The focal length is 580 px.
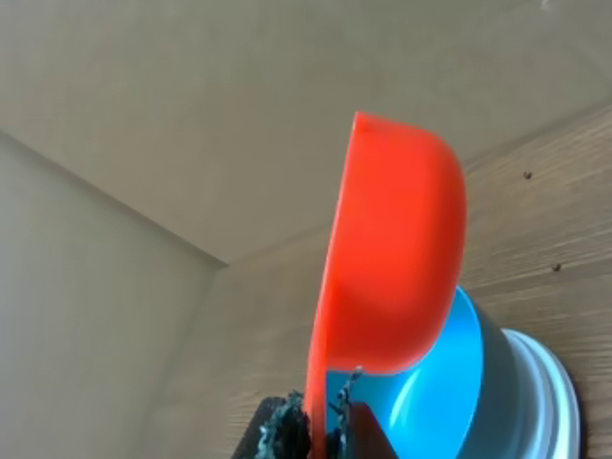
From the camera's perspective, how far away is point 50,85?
75.3 centimetres

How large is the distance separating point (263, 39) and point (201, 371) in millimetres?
565

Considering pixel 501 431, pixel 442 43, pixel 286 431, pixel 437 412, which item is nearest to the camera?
pixel 286 431

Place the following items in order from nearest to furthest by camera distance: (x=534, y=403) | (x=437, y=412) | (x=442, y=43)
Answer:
(x=534, y=403)
(x=437, y=412)
(x=442, y=43)

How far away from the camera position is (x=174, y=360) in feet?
3.394

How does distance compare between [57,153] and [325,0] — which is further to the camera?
[57,153]

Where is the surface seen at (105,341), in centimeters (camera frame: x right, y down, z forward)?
(-33.1, 18.5, 97.3)

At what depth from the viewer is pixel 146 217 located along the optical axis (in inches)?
40.13

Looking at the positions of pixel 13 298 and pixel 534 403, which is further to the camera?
pixel 13 298

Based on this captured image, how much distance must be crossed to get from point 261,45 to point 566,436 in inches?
16.78

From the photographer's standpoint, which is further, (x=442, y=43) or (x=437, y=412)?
(x=442, y=43)

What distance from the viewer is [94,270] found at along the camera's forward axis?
97.3 cm

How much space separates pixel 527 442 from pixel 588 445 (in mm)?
46

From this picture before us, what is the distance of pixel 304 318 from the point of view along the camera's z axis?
72.9 centimetres

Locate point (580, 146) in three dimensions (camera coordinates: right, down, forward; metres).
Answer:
(0.233, -0.071, 0.475)

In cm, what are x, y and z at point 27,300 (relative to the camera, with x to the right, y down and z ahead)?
(-43.0, 11.0, 91.4)

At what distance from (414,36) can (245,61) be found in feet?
0.601

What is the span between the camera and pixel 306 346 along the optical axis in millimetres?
690

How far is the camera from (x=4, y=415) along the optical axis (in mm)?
882

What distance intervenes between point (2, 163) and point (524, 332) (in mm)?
821

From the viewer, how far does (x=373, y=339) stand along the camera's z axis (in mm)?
94

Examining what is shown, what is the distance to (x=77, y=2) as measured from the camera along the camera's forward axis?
0.598 metres

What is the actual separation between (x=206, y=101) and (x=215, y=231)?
339mm
